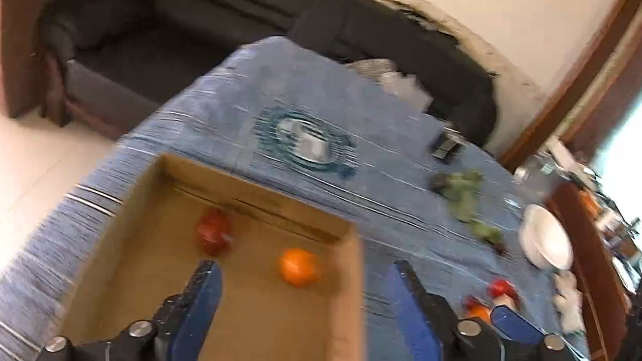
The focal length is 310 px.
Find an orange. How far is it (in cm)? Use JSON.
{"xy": [297, 264], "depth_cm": 26.2}
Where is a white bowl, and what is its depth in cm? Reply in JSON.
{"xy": [551, 246], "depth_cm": 51.3}
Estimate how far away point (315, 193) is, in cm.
37.2
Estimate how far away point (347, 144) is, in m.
0.477
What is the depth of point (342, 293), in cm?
27.4
